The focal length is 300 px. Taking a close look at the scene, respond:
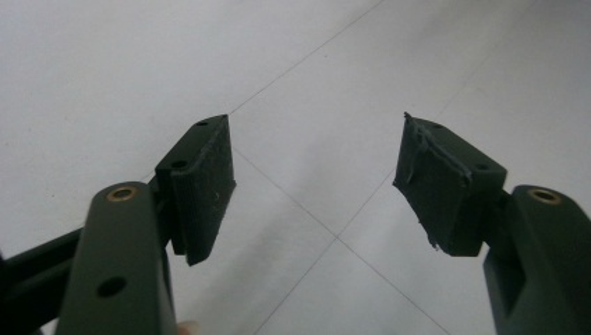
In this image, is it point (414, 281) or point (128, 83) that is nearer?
point (414, 281)

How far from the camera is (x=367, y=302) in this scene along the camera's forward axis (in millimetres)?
132

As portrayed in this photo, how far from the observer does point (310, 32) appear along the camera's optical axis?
219 mm

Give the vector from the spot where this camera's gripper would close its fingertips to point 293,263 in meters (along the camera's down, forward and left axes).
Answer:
(0.048, 0.031, 0.006)

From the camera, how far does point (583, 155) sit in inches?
7.04

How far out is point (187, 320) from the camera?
12.5cm

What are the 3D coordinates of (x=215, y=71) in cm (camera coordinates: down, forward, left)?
(-6.2, 19.5, 5.2)

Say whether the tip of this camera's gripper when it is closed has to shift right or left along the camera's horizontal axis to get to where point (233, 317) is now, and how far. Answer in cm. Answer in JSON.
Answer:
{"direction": "left", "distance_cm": 3.1}

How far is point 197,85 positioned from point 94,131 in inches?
2.49

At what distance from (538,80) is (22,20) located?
1.181 ft

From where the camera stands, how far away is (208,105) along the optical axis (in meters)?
0.181

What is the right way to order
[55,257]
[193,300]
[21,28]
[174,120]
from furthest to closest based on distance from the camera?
[21,28]
[174,120]
[193,300]
[55,257]

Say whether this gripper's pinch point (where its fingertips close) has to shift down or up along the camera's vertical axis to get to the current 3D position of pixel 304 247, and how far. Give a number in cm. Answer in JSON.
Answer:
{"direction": "down", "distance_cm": 4.2}

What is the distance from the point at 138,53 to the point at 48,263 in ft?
0.567

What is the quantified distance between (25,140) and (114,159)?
51mm

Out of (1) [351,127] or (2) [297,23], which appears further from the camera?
(2) [297,23]

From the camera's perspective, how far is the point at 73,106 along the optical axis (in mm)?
175

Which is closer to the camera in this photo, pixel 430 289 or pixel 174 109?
pixel 430 289

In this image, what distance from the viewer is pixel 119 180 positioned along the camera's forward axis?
0.505ft

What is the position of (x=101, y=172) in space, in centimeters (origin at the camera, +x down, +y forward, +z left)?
(0.2, 15.6, 10.1)

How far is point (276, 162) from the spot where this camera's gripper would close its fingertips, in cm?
5.9

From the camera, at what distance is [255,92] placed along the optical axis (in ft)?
0.618

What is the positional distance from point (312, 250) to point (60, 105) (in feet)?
0.547

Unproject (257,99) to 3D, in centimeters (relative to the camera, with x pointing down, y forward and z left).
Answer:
(-4.2, 18.6, 2.4)

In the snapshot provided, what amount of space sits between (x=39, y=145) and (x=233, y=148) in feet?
0.338

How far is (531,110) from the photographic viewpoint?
19.4 centimetres

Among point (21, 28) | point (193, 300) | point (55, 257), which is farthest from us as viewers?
point (21, 28)
